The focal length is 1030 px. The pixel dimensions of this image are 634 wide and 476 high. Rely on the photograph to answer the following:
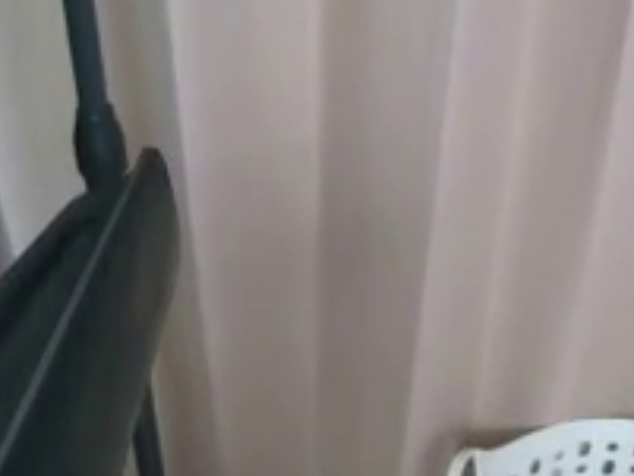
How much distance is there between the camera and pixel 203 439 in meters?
1.178

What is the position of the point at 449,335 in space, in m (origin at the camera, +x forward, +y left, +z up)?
(1.075, -0.142, -0.104)

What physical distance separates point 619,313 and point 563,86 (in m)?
0.298

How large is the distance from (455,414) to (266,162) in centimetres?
38.9

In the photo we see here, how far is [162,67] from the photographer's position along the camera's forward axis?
33.79 inches

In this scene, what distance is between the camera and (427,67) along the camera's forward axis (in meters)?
0.864

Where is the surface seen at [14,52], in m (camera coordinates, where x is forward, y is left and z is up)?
(0.904, 0.252, 0.158)

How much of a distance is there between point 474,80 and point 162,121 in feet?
0.885

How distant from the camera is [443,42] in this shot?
844mm

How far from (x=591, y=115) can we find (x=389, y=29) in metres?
0.199

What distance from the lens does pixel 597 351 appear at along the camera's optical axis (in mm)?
1097

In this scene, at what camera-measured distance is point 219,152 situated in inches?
36.96

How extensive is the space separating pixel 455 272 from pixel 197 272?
9.96 inches

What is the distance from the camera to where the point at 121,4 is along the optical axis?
842 millimetres

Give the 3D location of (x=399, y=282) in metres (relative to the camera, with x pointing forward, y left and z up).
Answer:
(1.023, -0.084, -0.044)

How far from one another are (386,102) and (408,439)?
441 mm

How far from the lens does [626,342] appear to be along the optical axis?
108.2 centimetres

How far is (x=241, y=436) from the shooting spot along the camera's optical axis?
1176 mm
